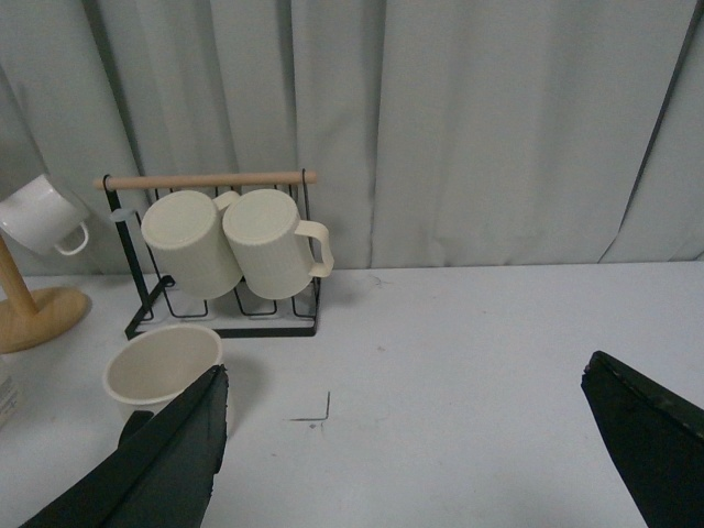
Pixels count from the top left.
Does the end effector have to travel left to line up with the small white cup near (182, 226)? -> yes
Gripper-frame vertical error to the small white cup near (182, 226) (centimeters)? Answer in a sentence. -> The up/down move of the end effector in its own frame that lines it up with the small white cup near (182, 226) is 10.4 centimeters down.
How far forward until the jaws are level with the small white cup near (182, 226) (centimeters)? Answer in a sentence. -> Ignoring sideways offset, the small white cup near (182, 226) is ahead of the fingertips along the approach axis by 30.7 centimeters.
